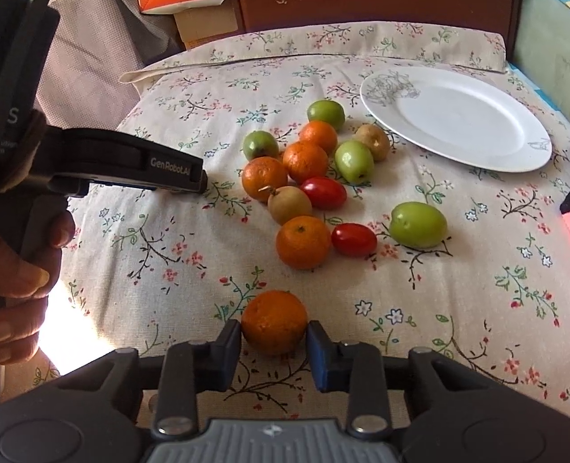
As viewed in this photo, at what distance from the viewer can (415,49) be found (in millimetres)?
397

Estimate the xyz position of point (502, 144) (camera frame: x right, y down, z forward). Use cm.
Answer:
(20.4, -8.4, 25.5)

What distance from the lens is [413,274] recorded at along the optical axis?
0.602 feet

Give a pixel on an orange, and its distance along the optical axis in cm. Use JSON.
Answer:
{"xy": [274, 321], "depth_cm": 13.2}

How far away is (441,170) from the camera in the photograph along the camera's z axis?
237 mm

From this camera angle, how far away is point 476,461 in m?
0.039

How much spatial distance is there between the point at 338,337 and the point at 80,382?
13.1cm

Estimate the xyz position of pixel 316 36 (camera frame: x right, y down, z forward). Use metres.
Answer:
(0.046, -0.273, 0.405)

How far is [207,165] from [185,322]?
0.463 ft

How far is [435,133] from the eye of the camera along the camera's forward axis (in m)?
0.264

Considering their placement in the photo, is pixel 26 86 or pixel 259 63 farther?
pixel 259 63

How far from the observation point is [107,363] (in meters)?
0.075

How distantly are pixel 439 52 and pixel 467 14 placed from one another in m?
0.096

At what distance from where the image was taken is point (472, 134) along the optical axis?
26.5 centimetres

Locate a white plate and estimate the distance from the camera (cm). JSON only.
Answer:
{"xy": [462, 124], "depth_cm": 27.5}

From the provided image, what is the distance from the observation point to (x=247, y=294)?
190 millimetres

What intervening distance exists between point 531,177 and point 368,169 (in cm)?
15.5

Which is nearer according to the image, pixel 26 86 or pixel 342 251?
pixel 26 86

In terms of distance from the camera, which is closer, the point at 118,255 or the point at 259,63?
the point at 118,255
